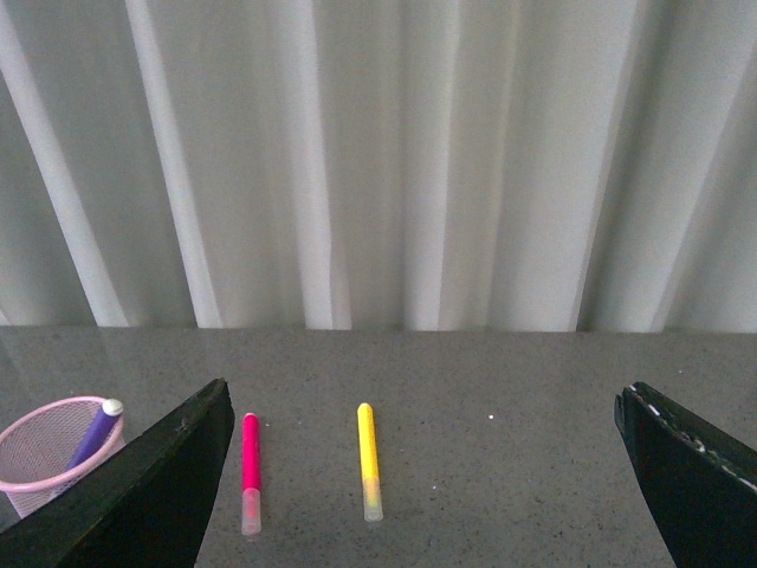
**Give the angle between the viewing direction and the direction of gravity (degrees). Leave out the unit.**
63

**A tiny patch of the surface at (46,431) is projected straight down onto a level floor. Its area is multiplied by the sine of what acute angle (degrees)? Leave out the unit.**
20

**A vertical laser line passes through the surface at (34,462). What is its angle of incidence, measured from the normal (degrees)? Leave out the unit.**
66

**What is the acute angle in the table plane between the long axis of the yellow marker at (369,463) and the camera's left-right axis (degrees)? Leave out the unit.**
85

